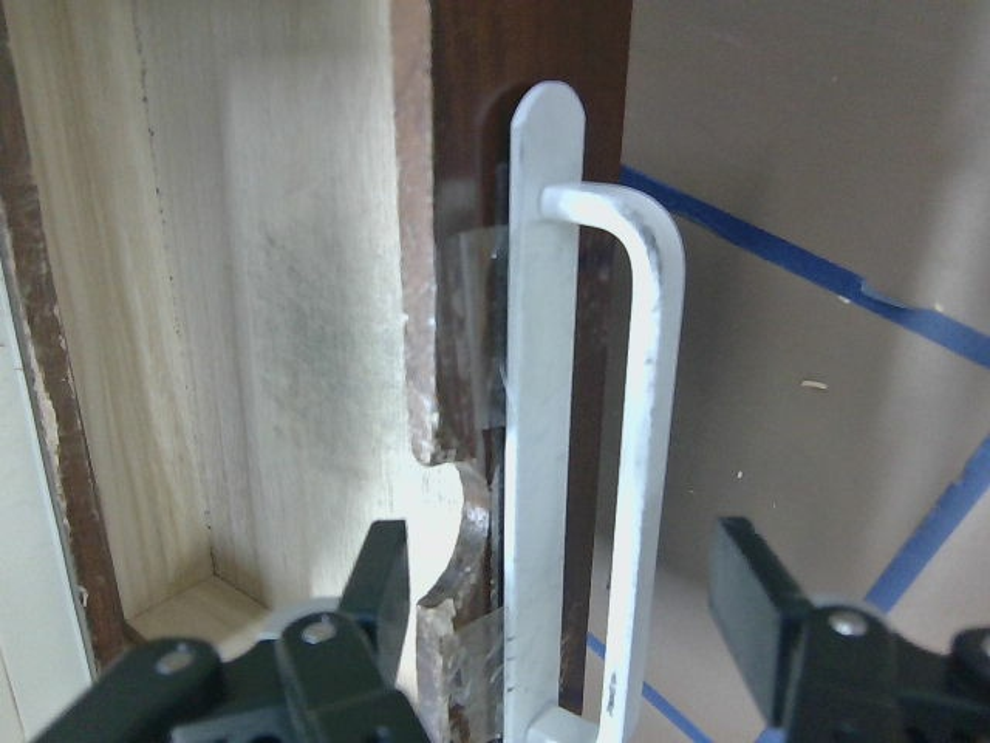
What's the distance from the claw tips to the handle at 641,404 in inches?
1.4 inches
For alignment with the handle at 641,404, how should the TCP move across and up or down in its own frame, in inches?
right: 0.7 inches; up: 1.2 inches
